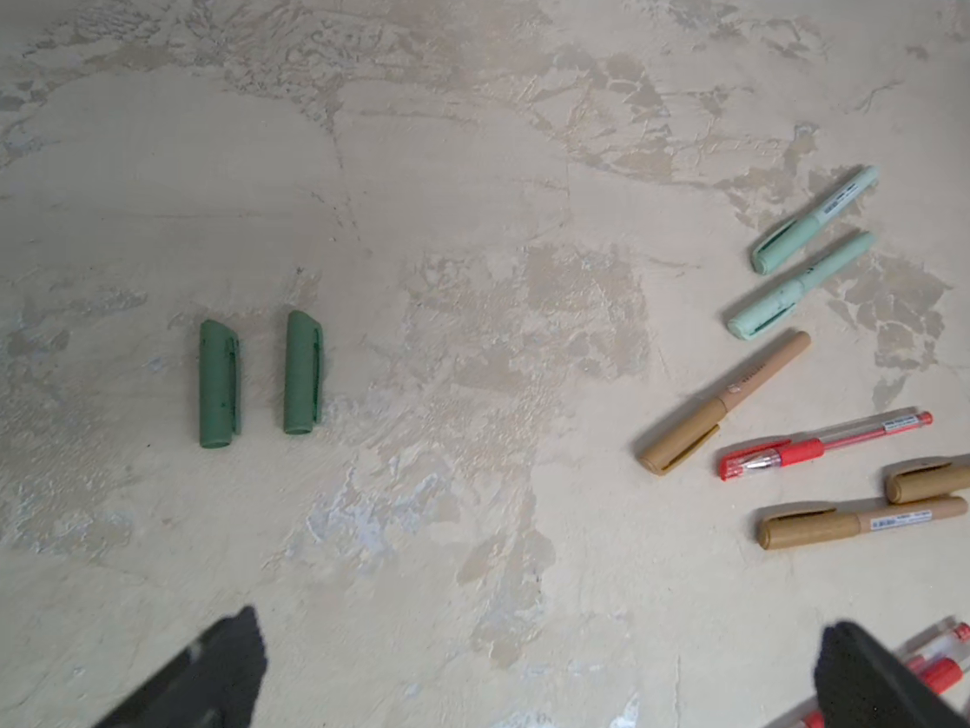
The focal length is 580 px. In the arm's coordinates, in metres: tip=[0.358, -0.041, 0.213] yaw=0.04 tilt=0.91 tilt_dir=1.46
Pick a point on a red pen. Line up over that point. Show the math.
Red pen: at (775, 453)
Spot straight below the gripper: (450, 630)
Error right in the picture ≈ 0.175 m
Error up in the picture ≈ 0.081 m
Picture right, in the arm's axes = (cos(yaw), sin(yaw)) = (cos(0.04), sin(0.04)) = (0.999, 0.040)
Picture up, in the arm's axes = (-sin(yaw), cos(yaw)) = (-0.040, 0.999)
Move = error right · picture right + error up · picture up = 0.175 · (0.999, 0.040) + 0.081 · (-0.040, 0.999) = (0.172, 0.088) m
New position = tip + move = (0.358, -0.041) + (0.172, 0.088) = (0.530, 0.047) m
Length of the move = √(0.172² + 0.088²) = 0.193 m
Lined up already (within 0.02 m)? 0.193 ≥ 0.02, so no
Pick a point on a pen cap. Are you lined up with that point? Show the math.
Pen cap: at (301, 413)
Spot straight below the gripper: (450, 630)
Error right in the picture ≈ -0.077 m
Error up in the picture ≈ 0.088 m
Picture right, in the arm's axes = (cos(yaw), sin(yaw)) = (cos(0.04), sin(0.04)) = (0.999, 0.040)
Picture up, in the arm's axes = (-sin(yaw), cos(yaw)) = (-0.040, 0.999)
Move = error right · picture right + error up · picture up = -0.077 · (0.999, 0.040) + 0.088 · (-0.040, 0.999) = (-0.080, 0.085) m
New position = tip + move = (0.358, -0.041) + (-0.080, 0.085) = (0.278, 0.044) m
Length of the move = √((-0.080)² + 0.085²) = 0.117 m
Lined up (within 0.02 m)? 0.117 ≥ 0.02, so no
